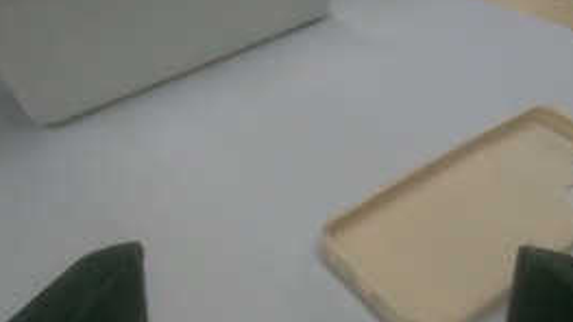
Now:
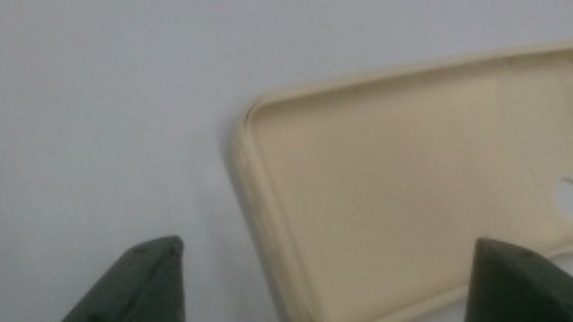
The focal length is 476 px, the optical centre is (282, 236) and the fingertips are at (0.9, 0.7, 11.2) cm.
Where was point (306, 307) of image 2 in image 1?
[405, 316]
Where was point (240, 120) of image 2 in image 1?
[323, 237]
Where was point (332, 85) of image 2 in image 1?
[369, 197]
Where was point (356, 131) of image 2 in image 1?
[398, 217]
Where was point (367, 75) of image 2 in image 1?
[389, 183]
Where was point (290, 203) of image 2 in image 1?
[373, 270]
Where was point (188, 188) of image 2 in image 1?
[306, 286]
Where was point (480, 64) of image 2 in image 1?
[465, 149]
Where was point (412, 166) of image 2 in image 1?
[446, 222]
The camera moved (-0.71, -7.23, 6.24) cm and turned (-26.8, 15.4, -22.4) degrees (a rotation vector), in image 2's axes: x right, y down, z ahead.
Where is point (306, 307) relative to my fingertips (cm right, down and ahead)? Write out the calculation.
Match in image 1: (405, 316)
Lens distortion: small
Without the rotation = (405, 316) rotated by (26.8, -15.4, 22.4) degrees = (281, 110)
Parallax in y = 110 − 307 = -197 px
Pixels from centre = 110 − 236 = -126 px
Depth = (focal length × move down − pixels from centre × move ahead) ÷ parallax = (476 × (-7.23) − (-126) × 6.24) ÷ (-197) = (-3441.48 − (-786.24)) ÷ (-197) = -2655.24 ÷ (-197) = 13.5 cm
Right of the camera = (x − centre x) × depth ÷ focal length = (306 − 282) × 13.5 ÷ 476 = 0.7 cm
Down from the camera = (y − centre y) × depth ÷ focal length = (307 − 236) × 13.5 ÷ 476 = 2.0 cm
From the fingertips = (right, down, depth) − fingertips = (0.7, 2.0, 13.5) − (0.9, 0.7, 11.2) = (-0.2, 1.3, 2.3) cm
Would closing now pinch that exact spot? no
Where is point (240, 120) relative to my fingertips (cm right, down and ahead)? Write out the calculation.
Match in image 1: (323, 237)
Lens distortion: small
Without the rotation = (323, 237) rotated by (26.8, -15.4, 22.4) degrees = (236, -8)
Parallax in y = -8 − 120 = -128 px
Pixels from centre = -8 − 236 = -244 px
Depth = (focal length × move down − pixels from centre × move ahead) ÷ parallax = (476 × (-7.23) − (-244) × 6.24) ÷ (-128) = (-3441.48 − (-1522.56)) ÷ (-128) = -1918.92 ÷ (-128) = 15.0 cm
Right of the camera = (x − centre x) × depth ÷ focal length = (240 − 282) × 15.0 ÷ 476 = -1.3 cm
Down from the camera = (y − centre y) × depth ÷ focal length = (120 − 236) × 15.0 ÷ 476 = -3.7 cm
From the fingertips = (right, down, depth) − fingertips = (-1.3, -3.7, 15.0) − (0.9, 0.7, 11.2) = (-2.2, -4.4, 3.8) cm
Would closing now pinch that exact spot? no
